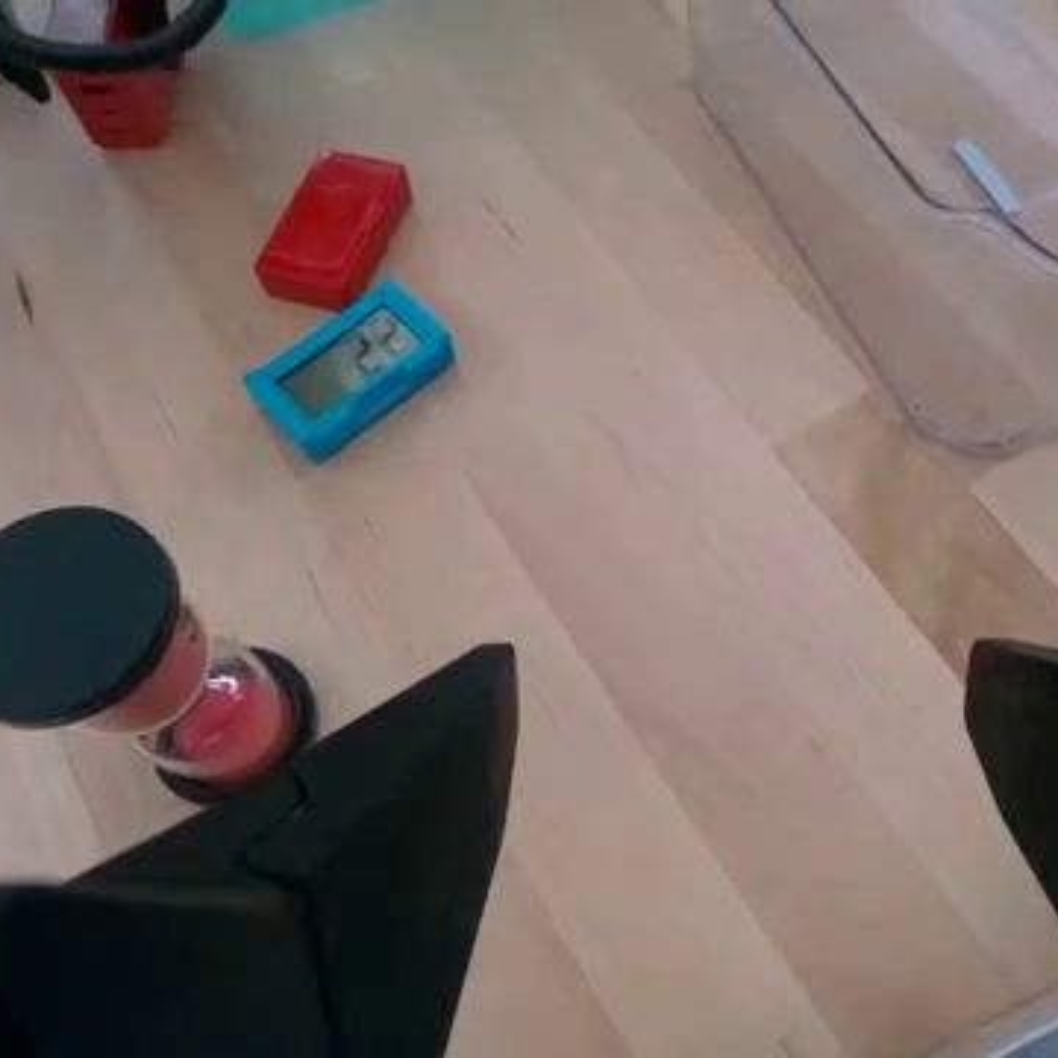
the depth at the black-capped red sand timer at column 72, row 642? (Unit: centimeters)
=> 18.9
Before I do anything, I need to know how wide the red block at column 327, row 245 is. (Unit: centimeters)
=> 3.8
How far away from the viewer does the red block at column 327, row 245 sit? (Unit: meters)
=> 0.340
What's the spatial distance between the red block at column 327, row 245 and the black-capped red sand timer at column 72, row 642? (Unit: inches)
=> 7.7
